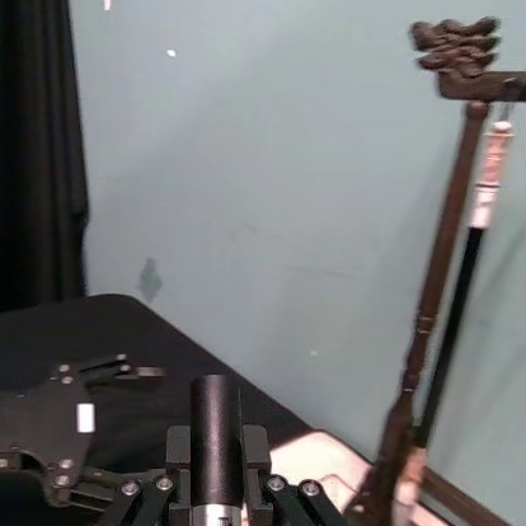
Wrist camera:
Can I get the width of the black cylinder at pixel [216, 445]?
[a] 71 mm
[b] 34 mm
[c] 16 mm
[c] 16 mm
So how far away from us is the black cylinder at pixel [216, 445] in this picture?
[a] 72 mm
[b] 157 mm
[b] 157 mm
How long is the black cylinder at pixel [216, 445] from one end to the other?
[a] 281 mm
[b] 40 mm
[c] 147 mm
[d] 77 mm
[b] 40 mm
